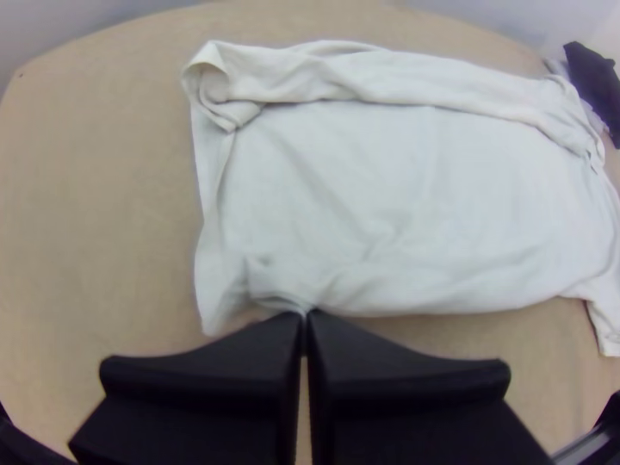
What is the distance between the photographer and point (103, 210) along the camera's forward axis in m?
0.179

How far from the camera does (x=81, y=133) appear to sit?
0.642ft

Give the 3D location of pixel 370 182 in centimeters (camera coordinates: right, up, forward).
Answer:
(4.5, 3.7, 21.4)

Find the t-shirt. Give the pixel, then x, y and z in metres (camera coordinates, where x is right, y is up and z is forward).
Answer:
(393, 189), at (0.062, 0.032, 0.215)

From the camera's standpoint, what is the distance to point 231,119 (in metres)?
0.202

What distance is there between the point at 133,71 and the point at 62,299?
222 millimetres

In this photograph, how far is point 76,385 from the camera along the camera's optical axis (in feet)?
0.443

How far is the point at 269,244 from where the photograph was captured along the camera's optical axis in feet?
0.606

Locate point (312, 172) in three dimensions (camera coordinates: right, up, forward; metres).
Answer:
(0.002, 0.043, 0.209)

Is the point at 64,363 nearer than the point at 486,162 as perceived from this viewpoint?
Yes

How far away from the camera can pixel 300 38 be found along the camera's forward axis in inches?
10.77

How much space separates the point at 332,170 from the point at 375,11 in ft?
0.991

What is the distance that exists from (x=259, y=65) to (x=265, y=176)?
0.291 ft

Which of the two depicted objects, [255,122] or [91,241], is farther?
[255,122]

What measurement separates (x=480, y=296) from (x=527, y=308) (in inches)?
3.51

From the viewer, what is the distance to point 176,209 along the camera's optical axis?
190 mm

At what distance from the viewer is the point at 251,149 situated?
207mm

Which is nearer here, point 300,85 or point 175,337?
point 175,337
